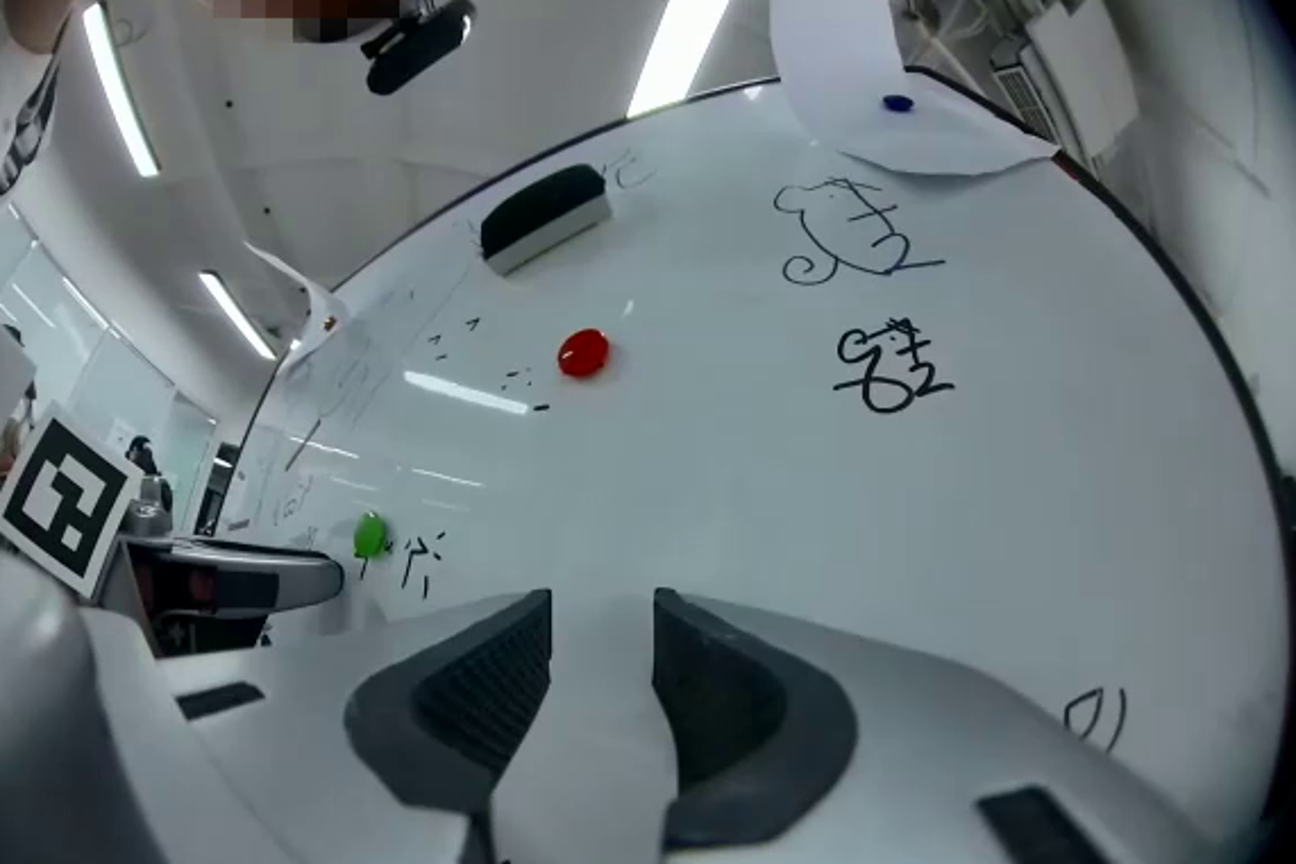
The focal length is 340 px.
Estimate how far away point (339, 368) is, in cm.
35.8
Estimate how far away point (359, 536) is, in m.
0.19
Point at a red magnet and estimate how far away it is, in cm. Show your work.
Location: (584, 352)
Edges: (564, 375), (602, 336)
Size in pixels = √((602 - 564)² + (375 - 336)²) = 54 px
Actual size ≈ 2.9 cm
Depth = focal length · actual size / size in pixels = 340 · 2.9 / 54 = 18.3 cm
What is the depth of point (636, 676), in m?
0.11
